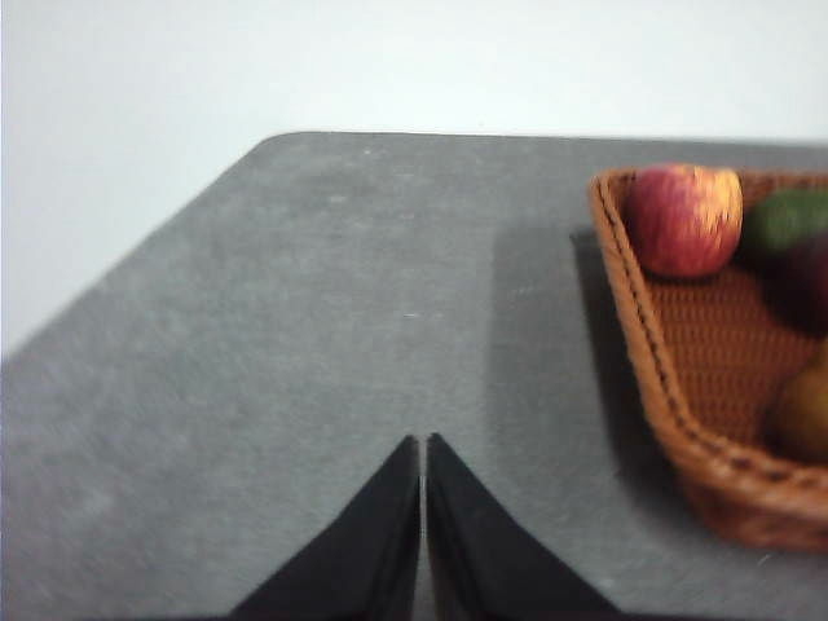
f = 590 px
(1) Which direction, right or left, do you sweep the brown fruit at pixel (804, 412) to get it farther from the gripper, as the camera sees it?
Solution: right
(2) If a waterline drawn on the image rose steadily from its bottom edge, which of the brown fruit at pixel (804, 412) or the streaked apple at pixel (682, 216) would it reach first?
Solution: the brown fruit
(3) If the camera pans right, does the streaked apple at pixel (682, 216) leave the frame earlier or later than whatever is at the centre right now?
Solution: later
(4) Would the brown fruit at pixel (804, 412) have a smaller row number than the green fruit at pixel (791, 216) in an image array where row 0 is the top?
Solution: no
